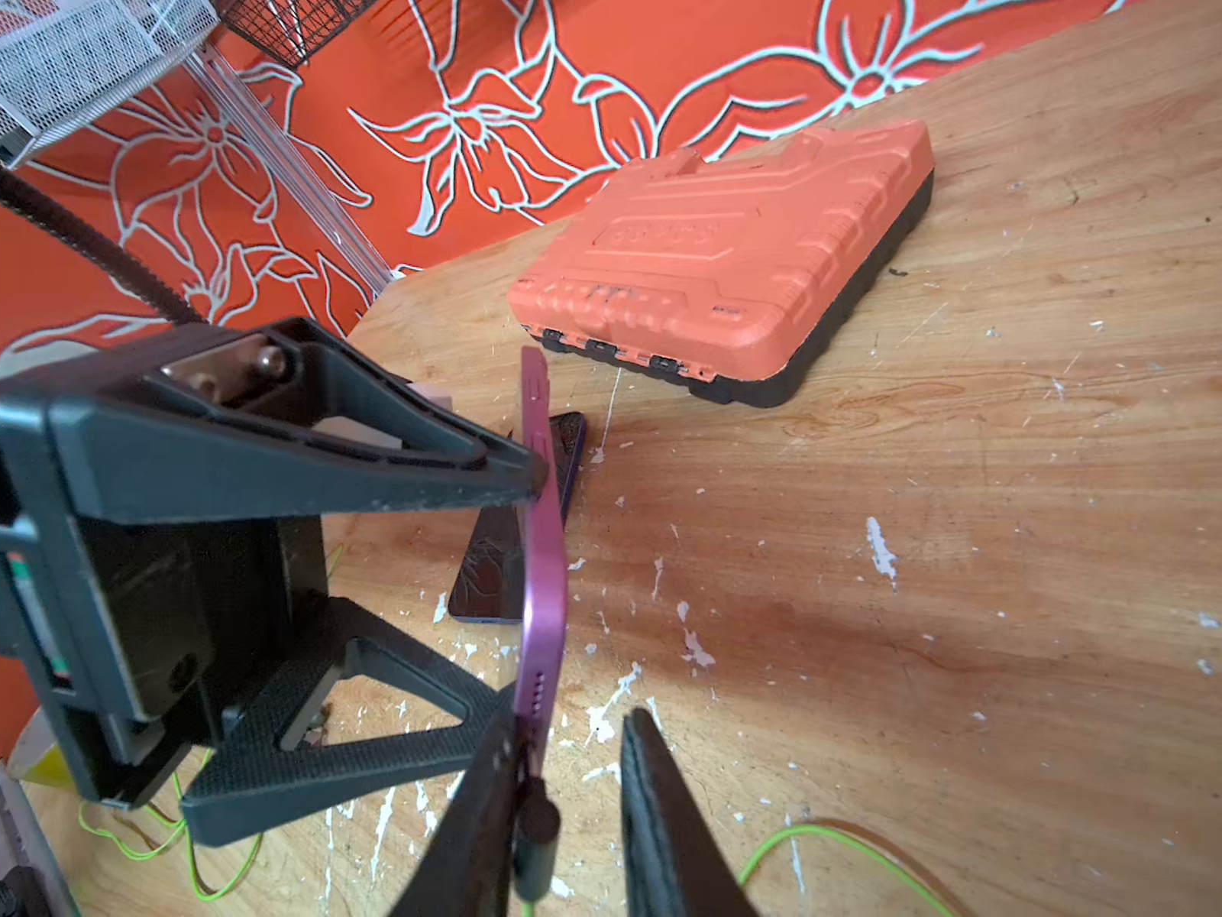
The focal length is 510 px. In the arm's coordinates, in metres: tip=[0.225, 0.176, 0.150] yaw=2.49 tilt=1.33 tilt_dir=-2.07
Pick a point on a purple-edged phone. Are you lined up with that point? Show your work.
Purple-edged phone: pixel (544, 616)
Spot straight below the gripper: (776, 879)
Gap right in the image ≈ 0.003 m
Gap up in the image ≈ 0.015 m
Image right, in the arm's axes = (cos(yaw), sin(yaw)) = (cos(2.49), sin(2.49)) = (-0.795, 0.606)
Image up, in the arm's axes = (-sin(yaw), cos(yaw)) = (-0.606, -0.795)
Move = gap right × image right + gap up × image up = 0.003 × (-0.795, 0.606) + 0.015 × (-0.606, -0.795) = (-0.011, -0.010) m
Goal = tip + move = (0.225, 0.176) + (-0.011, -0.010) = (0.214, 0.166) m
Distance to move = √((-0.011)² + (-0.010)²) = 0.015 m
Lined up (within 0.02 m)? 0.015 < 0.02, so yes
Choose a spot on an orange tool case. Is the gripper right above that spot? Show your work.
Orange tool case: pixel (702, 281)
Spot straight below the gripper: (776, 879)
Gap right in the image ≈ 0.044 m (measured parallel to the ground, though from here the point appears left of the landing spot)
Gap up in the image ≈ 0.254 m
Image right, in the arm's axes = (cos(yaw), sin(yaw)) = (cos(2.49), sin(2.49)) = (-0.795, 0.606)
Image up, in the arm's axes = (-sin(yaw), cos(yaw)) = (-0.606, -0.795)
Move = gap right × image right + gap up × image up = 0.044 × (-0.795, 0.606) + 0.254 × (-0.606, -0.795) = (-0.189, -0.175) m
Goal = tip + move = (0.225, 0.176) + (-0.189, -0.175) = (0.036, 0.001) m
Distance to move = √((-0.189)² + (-0.175)²) = 0.258 m
Lined up (within 0.02 m)? 0.258 ≥ 0.02, so no
